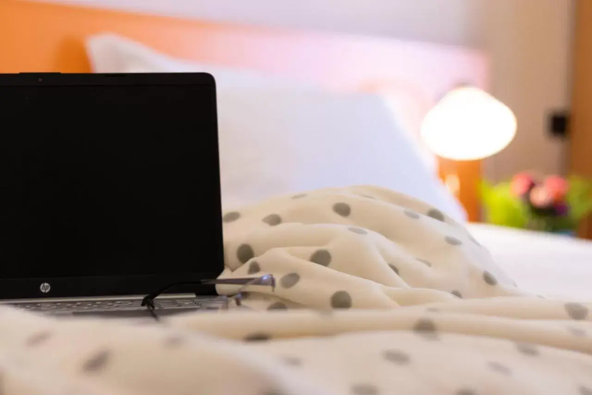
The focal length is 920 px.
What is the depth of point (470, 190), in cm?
220.5
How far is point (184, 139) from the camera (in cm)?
115.4
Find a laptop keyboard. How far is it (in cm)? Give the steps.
Pixel: (122, 304)
Endpoints: (14, 306), (223, 302)
Size in the image = √((223 − 14)² + (306 − 302)²) = 209 px
True size ≈ 25.2 cm
Distance from the camera = focal length × true size ÷ size in the image = 920 × 25.2 ÷ 209 = 110.9 cm
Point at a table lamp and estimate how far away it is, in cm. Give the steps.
Pixel: (466, 139)
Endpoints: (469, 219), (472, 87)
Size in the image = √((472 − 469)² + (219 − 87)²) = 132 px
True size ≈ 29.2 cm
Distance from the camera = focal length × true size ÷ size in the image = 920 × 29.2 ÷ 132 = 203.5 cm
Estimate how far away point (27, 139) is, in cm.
114.7
